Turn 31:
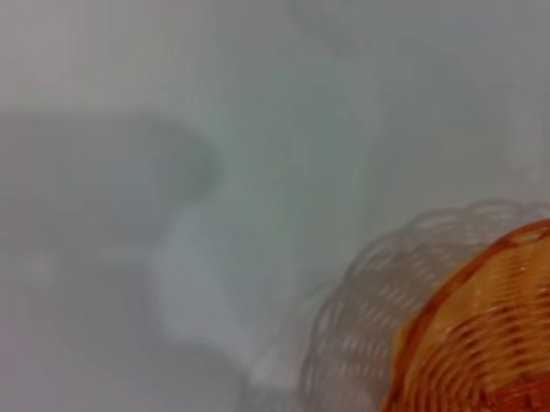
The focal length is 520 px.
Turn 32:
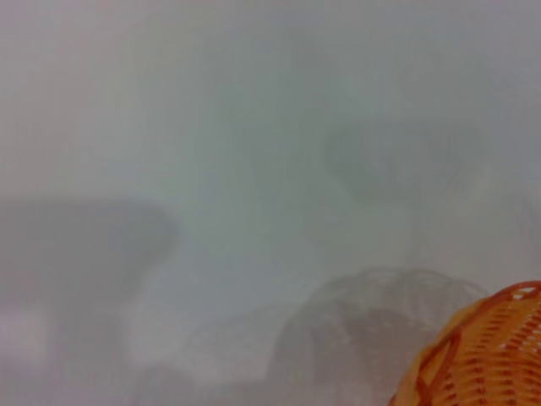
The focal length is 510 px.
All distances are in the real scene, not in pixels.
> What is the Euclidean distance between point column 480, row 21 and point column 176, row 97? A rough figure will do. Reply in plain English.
The distance is about 0.24 m.
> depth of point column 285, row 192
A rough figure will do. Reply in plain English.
About 0.29 m from the camera.
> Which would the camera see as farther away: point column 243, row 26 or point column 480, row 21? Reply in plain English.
My answer is point column 480, row 21.
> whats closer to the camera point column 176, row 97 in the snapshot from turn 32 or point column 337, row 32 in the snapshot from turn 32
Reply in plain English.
Going with point column 176, row 97 in the snapshot from turn 32.
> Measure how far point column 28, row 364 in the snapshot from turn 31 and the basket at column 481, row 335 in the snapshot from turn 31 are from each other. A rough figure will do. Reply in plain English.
Looks like 0.17 m.
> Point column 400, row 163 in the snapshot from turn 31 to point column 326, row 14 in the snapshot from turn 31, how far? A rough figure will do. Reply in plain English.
Looks like 0.07 m.
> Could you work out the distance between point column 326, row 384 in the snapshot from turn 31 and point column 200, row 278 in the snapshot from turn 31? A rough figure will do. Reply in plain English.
Best guess: 0.06 m.
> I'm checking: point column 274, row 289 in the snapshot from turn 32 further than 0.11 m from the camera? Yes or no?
Yes.
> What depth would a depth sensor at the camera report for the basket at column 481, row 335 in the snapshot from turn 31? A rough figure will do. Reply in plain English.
About 0.21 m from the camera.
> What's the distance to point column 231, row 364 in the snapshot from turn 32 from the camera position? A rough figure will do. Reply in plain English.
Roughly 0.25 m.
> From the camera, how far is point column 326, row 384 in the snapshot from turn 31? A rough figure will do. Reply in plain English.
I'd say 0.21 m.
